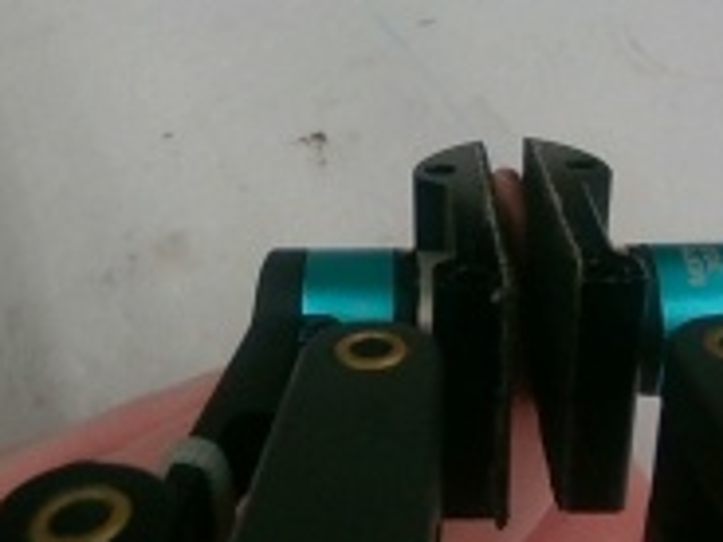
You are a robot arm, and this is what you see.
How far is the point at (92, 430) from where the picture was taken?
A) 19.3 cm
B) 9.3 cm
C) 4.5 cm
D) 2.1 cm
A) 19.3 cm
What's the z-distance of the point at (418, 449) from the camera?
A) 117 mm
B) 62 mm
B) 62 mm
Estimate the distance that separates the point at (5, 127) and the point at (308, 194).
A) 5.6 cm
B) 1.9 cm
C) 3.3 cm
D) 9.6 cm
D) 9.6 cm
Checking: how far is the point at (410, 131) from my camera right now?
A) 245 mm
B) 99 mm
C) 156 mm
A) 245 mm
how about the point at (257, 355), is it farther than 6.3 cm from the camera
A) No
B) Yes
B) Yes
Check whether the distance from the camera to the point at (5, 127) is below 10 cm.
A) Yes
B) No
B) No
